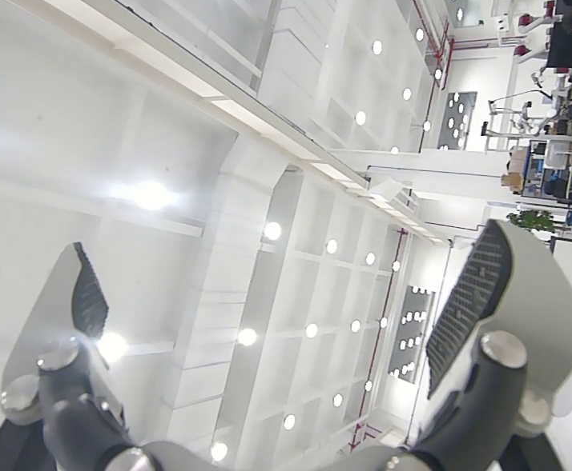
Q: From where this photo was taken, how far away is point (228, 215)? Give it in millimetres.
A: That's 5499 millimetres.
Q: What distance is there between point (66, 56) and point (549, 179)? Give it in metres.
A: Approximately 6.704 metres.
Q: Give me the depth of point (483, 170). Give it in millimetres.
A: Point (483, 170) sits about 6208 millimetres away.
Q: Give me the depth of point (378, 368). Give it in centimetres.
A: The depth is 935.2 centimetres.
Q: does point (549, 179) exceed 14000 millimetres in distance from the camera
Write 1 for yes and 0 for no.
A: 0
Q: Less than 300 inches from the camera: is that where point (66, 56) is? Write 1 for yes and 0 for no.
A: 1
